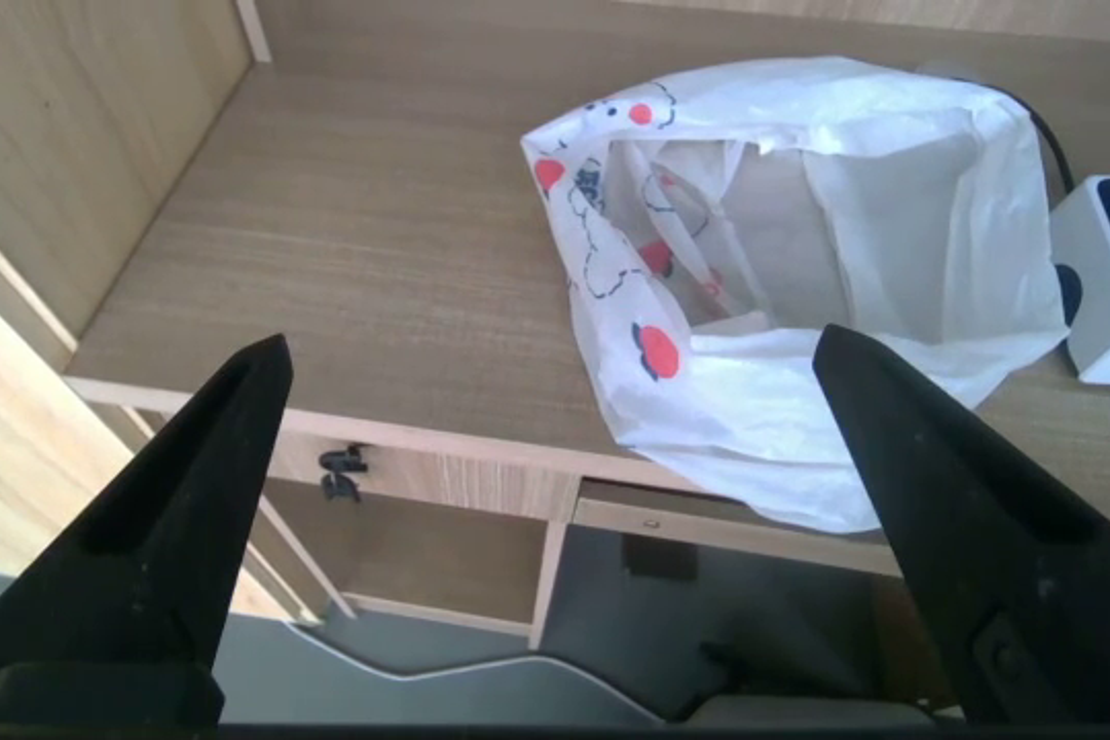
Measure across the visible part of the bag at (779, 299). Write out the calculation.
Physical span ≈ 27.1 cm
Edge pixels: (583, 354), (1046, 225)
Span in the image = √((1046 - 583)² + (354 - 225)²) = 481 px
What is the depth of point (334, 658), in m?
1.003
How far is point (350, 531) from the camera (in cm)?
90.7
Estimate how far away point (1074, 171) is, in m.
0.514
